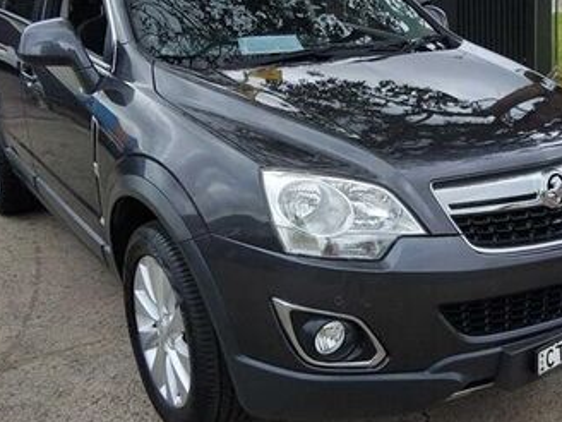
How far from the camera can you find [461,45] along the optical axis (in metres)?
3.72

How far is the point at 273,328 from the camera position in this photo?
2385 mm

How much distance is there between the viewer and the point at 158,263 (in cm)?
283

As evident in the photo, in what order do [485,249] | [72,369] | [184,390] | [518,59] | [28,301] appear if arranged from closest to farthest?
1. [485,249]
2. [184,390]
3. [72,369]
4. [28,301]
5. [518,59]

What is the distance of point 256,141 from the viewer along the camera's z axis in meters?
2.52

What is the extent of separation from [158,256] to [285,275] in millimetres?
630

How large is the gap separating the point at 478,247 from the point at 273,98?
916 mm

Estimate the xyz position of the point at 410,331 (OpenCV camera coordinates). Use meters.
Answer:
(0.38, 0.35, 2.31)

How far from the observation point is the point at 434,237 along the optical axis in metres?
2.30

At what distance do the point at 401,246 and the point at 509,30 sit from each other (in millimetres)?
6063

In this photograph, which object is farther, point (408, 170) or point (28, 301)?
point (28, 301)

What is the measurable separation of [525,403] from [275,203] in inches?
56.9

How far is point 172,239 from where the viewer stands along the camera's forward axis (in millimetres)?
2724

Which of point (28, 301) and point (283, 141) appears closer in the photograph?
point (283, 141)

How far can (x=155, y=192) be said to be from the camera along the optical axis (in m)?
2.77

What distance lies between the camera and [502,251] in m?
2.35

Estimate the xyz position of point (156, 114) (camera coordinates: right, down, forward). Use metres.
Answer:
(-0.44, -0.35, 2.89)

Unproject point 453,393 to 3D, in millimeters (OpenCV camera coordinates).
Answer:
(519, 550, 2379)

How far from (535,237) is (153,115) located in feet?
4.60

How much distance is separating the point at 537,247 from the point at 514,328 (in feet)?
0.87

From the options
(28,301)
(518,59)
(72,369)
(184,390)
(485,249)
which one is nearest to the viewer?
(485,249)

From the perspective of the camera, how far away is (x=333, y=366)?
2376 millimetres
